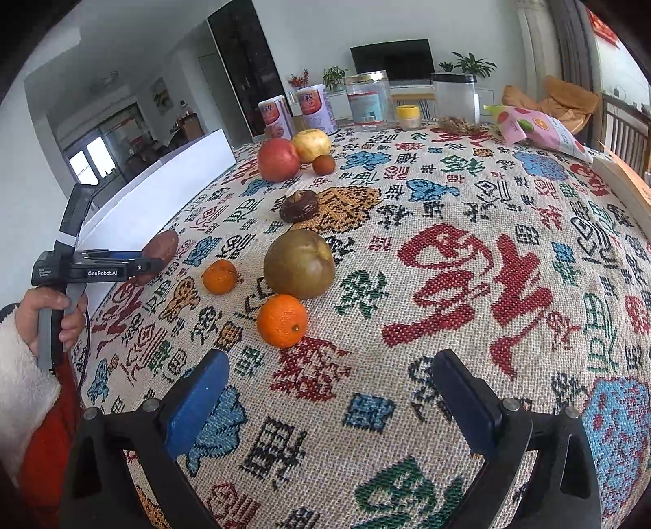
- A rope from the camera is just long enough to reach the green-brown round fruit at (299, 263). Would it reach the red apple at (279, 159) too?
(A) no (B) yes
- A
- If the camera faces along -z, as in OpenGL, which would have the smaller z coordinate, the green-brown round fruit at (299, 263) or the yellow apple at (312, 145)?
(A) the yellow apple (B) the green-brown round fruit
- A
